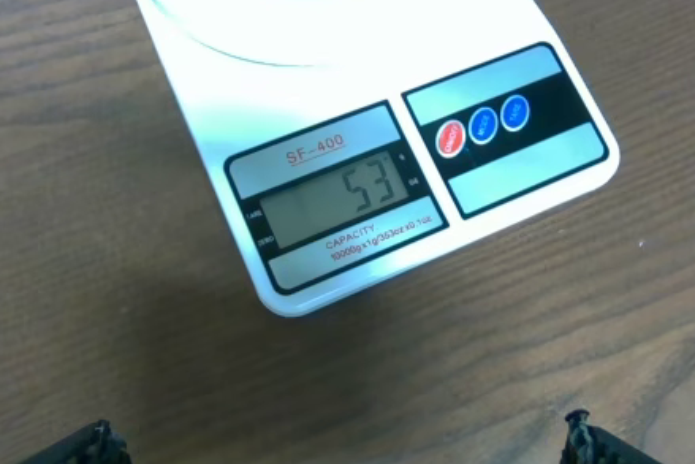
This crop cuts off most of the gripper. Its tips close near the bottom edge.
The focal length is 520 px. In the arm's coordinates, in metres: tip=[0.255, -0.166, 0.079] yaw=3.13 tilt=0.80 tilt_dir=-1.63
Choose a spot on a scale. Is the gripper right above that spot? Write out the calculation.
Scale: pixel (396, 122)
Going straight down, the gripper lands at: (330, 458)
Gap right in the image ~ 0.023 m
Gap up in the image ~ 0.121 m
Image right, in the arm's axes = (cos(yaw), sin(yaw)) = (cos(3.13), sin(3.13)) = (-1.000, 0.012)
Image up, in the arm's axes = (-sin(yaw), cos(yaw)) = (-0.012, -1.000)
Move = gap right * image right + gap up * image up = 0.023 * (-1.000, 0.012) + 0.121 * (-0.012, -1.000) = (-0.024, -0.121) m
Target = tip + move = (0.255, -0.166) + (-0.024, -0.121) = (0.231, -0.287) m
Length of the move = sqrt((-0.024)**2 + (-0.121)**2) = 0.123 m
Lined up (within 0.02 m)? 0.123 >= 0.02, so no
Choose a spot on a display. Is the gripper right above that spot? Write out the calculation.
Display: pixel (361, 187)
Going straight down, the gripper lands at: (330, 458)
Gap right in the image ~ 0.010 m
Gap up in the image ~ 0.094 m
Image right, in the arm's axes = (cos(yaw), sin(yaw)) = (cos(3.13), sin(3.13)) = (-1.000, 0.012)
Image up, in the arm's axes = (-sin(yaw), cos(yaw)) = (-0.012, -1.000)
Move = gap right * image right + gap up * image up = 0.010 * (-1.000, 0.012) + 0.094 * (-0.012, -1.000) = (-0.011, -0.094) m
Target = tip + move = (0.255, -0.166) + (-0.011, -0.094) = (0.244, -0.260) m
Length of the move = sqrt((-0.011)**2 + (-0.094)**2) = 0.095 m
Lined up (within 0.02 m)? 0.095 >= 0.02, so no
